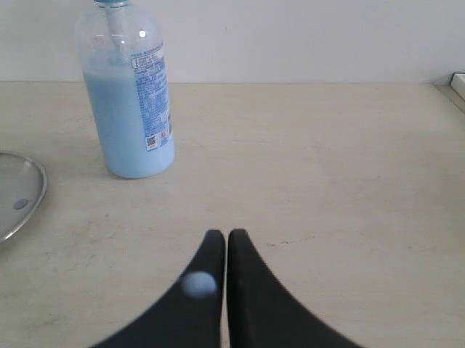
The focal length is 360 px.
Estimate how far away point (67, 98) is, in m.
0.616
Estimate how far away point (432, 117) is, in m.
0.548
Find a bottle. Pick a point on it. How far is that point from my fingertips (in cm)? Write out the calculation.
Where the fingertips would meet: pixel (229, 253), depth ≈ 12.0 cm
Bottle: pixel (120, 41), depth ≈ 34.1 cm
Ahead = object depth − fingertip depth = 34.1 − 12.0 = 22.1 cm
Right of the fingertips ≈ -10.5 cm
Down from the fingertips ≈ -14.3 cm
Straight-line distance = √(ahead² + right² + down²) = √(22.1² + (-10.5)² + (-14.3)²) = 28.3 cm
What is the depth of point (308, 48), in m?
0.616
